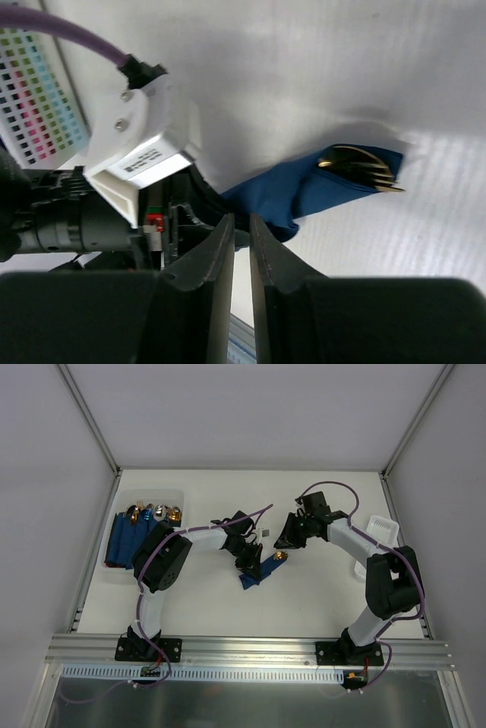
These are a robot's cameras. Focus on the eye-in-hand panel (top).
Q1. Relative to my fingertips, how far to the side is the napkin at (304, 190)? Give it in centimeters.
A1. Roughly 4.4cm right for the napkin at (304, 190).

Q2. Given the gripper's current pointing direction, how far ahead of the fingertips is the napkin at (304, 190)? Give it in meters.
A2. Something like 0.050m.

